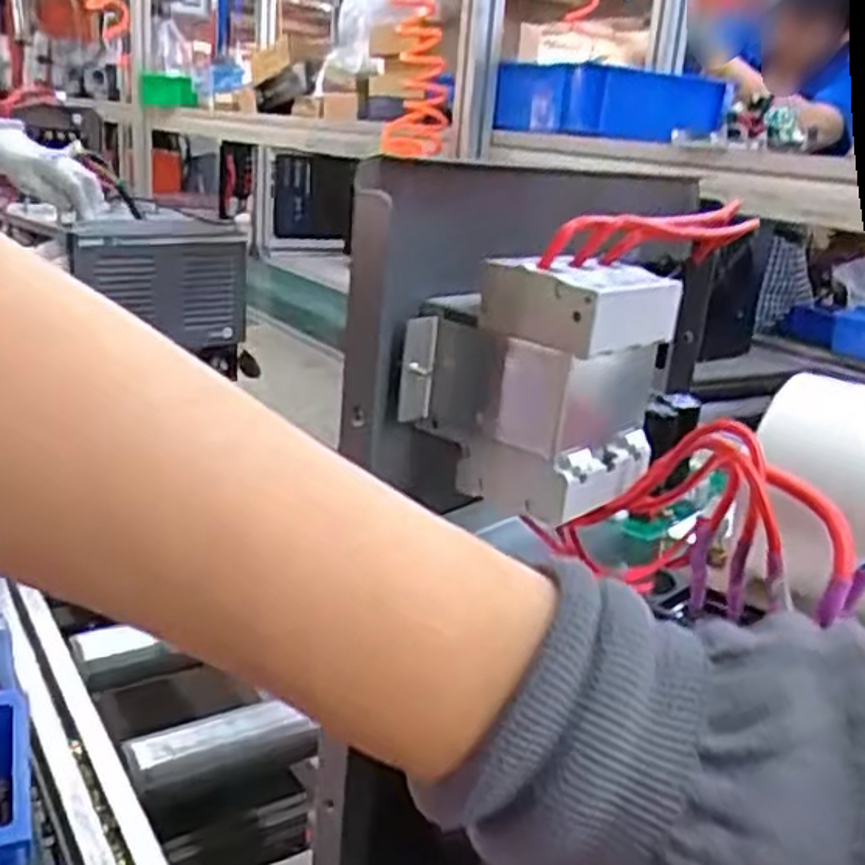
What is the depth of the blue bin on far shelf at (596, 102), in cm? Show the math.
Endpoints: (495, 93), (725, 111)
Actual size ≈ 30.6 cm
Size in pixels = sqrt((725 - 495)^2 + (111 - 93)^2) = 231 px
Focal length ≈ 910 px
Depth = focal length * actual size / size in pixels = 910 * 30.6 / 231 = 120.5 cm
